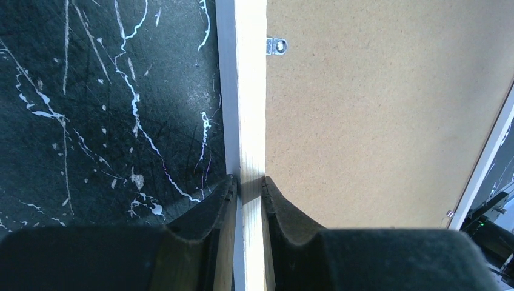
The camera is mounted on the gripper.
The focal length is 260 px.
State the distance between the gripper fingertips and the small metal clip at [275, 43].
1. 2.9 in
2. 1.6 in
1
